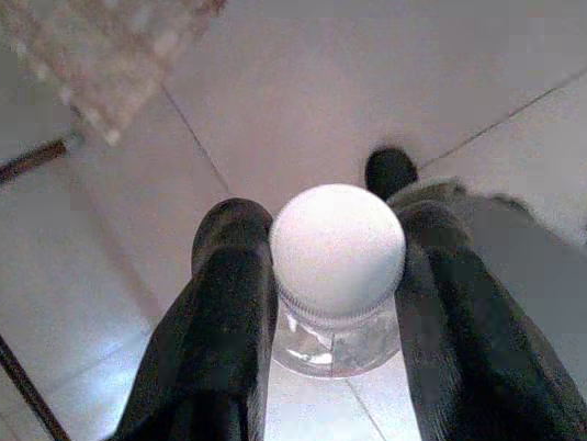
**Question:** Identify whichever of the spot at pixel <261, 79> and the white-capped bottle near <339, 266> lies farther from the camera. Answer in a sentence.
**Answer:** Ranking the spot at pixel <261, 79> and the white-capped bottle near <339, 266> by depth, the farther comes out as the spot at pixel <261, 79>.

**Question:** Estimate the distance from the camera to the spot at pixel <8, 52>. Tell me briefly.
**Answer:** The depth of the spot at pixel <8, 52> is 26.9 in.

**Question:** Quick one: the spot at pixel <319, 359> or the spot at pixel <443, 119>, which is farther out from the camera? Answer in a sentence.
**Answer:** Of the spot at pixel <443, 119> and the spot at pixel <319, 359>, the one with the larger depth is the spot at pixel <443, 119>.

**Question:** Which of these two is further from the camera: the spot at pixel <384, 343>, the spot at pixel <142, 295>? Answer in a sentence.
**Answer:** Ranking the spot at pixel <384, 343> and the spot at pixel <142, 295> by depth, the farther comes out as the spot at pixel <142, 295>.

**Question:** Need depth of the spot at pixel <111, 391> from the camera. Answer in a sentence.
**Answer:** The z-distance from the camera to the spot at pixel <111, 391> is 29.5 in.

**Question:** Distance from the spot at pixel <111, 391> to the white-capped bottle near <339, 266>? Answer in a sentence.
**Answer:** From the white-capped bottle near <339, 266> to the spot at pixel <111, 391> it is 30.8 in.

